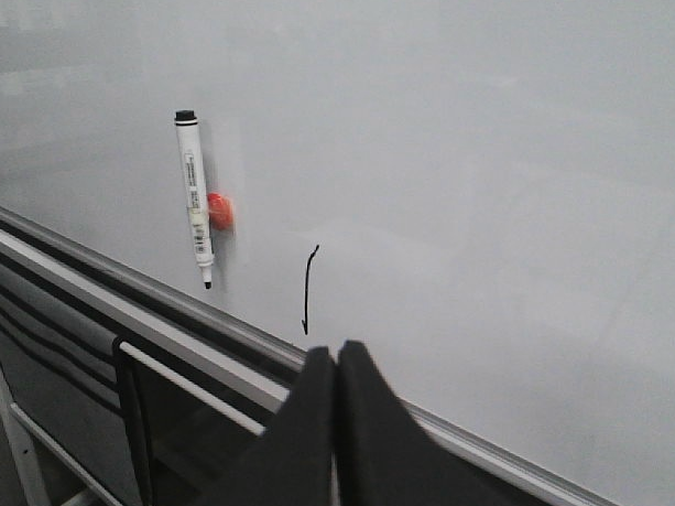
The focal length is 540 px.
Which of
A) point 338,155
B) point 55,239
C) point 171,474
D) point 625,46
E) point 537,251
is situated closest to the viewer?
point 625,46

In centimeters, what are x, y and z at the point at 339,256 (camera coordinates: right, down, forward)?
(0.1, 0.2, 35.3)

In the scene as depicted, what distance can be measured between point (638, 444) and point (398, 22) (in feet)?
0.793

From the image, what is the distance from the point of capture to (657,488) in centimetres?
27.2

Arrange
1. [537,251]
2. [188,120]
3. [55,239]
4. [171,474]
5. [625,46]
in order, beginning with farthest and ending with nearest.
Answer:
[171,474]
[55,239]
[188,120]
[537,251]
[625,46]

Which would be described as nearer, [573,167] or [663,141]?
[663,141]

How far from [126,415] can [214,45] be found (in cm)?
47.1

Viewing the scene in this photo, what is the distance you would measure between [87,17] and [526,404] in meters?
0.435

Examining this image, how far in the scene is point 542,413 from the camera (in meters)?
0.299

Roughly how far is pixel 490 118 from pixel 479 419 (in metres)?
0.178

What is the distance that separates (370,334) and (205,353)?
19.4 centimetres

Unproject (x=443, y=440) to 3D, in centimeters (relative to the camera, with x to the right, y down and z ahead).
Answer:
(6.6, 11.7, 34.2)

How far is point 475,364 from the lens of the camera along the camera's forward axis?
315 millimetres

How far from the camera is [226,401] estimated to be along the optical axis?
0.510 m

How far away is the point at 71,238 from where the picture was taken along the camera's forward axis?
595 mm

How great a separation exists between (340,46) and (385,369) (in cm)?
20.4

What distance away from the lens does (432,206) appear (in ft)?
0.973

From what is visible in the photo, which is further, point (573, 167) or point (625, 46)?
point (573, 167)

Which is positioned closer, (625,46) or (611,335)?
(625,46)

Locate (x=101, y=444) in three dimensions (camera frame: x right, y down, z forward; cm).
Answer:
(-31.1, 25.3, 72.8)

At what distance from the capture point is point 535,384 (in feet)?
0.967

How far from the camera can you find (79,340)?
659mm

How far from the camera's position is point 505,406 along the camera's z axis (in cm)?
31.2
